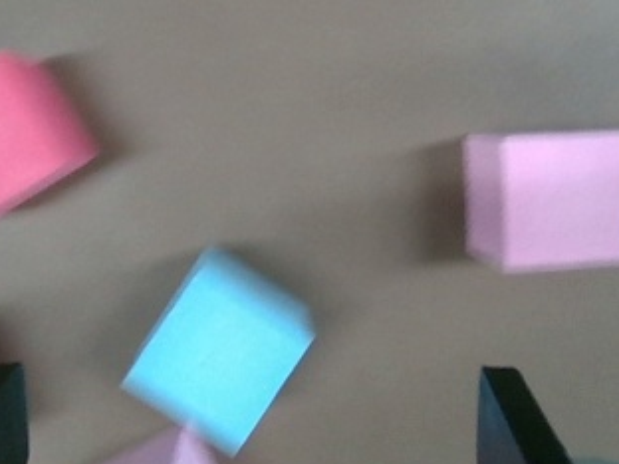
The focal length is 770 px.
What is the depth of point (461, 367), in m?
0.411
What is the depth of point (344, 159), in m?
0.407
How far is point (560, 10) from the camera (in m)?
0.413
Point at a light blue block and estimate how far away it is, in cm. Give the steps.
Location: (221, 349)
Endpoints: (165, 314), (280, 387)
Size in pixels = √((280 - 165)² + (387 - 314)²) = 136 px
True size ≈ 6.2 cm
Distance = focal length × true size / size in pixels = 770 × 6.2 / 136 = 35.1 cm
